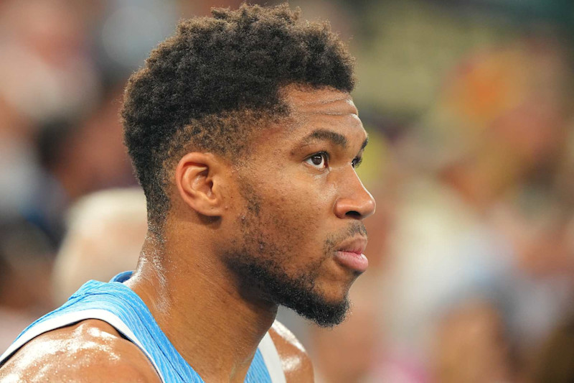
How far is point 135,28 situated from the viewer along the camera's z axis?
9031 mm

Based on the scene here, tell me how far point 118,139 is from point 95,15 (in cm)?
77

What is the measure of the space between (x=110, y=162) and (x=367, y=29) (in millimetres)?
3493

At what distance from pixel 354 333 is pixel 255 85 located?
5564mm

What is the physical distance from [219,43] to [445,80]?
799 centimetres

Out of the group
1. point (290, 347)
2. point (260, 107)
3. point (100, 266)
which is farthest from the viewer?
point (100, 266)

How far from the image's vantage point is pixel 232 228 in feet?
13.4

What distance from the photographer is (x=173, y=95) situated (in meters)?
4.15

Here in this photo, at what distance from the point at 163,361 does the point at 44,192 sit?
431 centimetres

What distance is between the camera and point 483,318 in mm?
10289

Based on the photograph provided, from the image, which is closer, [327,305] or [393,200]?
[327,305]

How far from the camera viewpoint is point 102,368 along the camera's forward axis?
323 cm

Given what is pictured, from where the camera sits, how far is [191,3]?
9.75 m

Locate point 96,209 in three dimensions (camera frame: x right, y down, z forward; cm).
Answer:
(-97, 9, 721)

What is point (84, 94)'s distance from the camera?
8602 millimetres

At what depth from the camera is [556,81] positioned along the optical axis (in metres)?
12.5

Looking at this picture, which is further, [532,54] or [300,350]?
[532,54]

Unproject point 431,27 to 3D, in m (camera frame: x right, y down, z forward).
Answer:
(1.23, -1.39, 12.05)

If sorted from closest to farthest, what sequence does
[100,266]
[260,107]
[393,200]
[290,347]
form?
[260,107]
[290,347]
[100,266]
[393,200]

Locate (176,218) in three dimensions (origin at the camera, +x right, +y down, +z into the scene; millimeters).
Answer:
(-325, 81, 4187)

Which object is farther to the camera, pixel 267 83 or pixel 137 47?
pixel 137 47

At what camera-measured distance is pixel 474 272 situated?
10.4 meters

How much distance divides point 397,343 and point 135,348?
631 cm
